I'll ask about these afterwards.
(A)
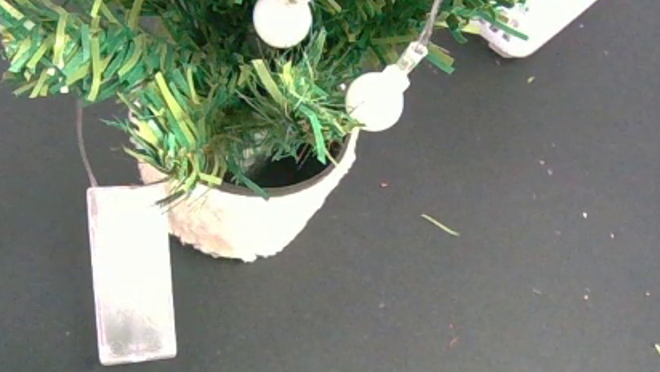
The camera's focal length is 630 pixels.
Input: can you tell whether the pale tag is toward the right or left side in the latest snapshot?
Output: left
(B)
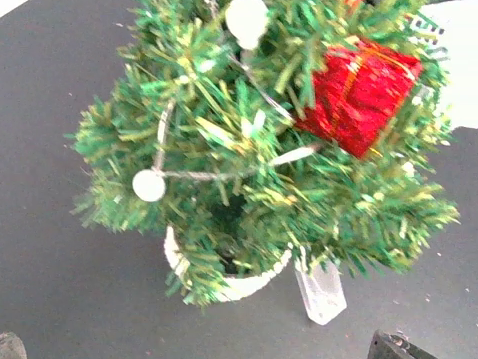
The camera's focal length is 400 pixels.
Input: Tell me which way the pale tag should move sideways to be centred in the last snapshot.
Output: left
